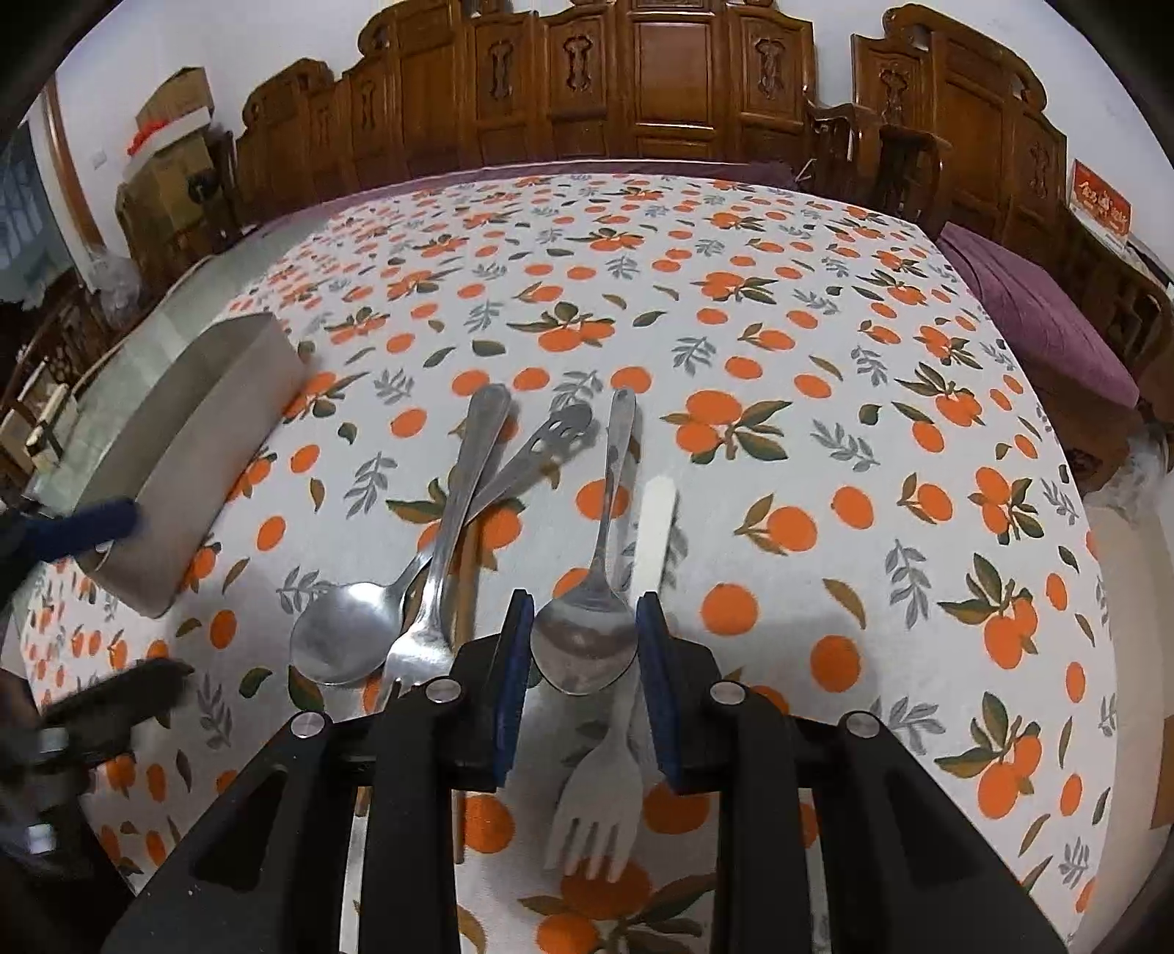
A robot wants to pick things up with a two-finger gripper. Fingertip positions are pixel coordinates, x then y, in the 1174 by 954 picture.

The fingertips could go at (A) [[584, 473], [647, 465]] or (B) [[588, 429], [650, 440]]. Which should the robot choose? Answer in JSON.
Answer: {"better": "A", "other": "blocked"}

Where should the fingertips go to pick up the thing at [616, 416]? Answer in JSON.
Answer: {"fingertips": [[580, 459], [650, 465]]}

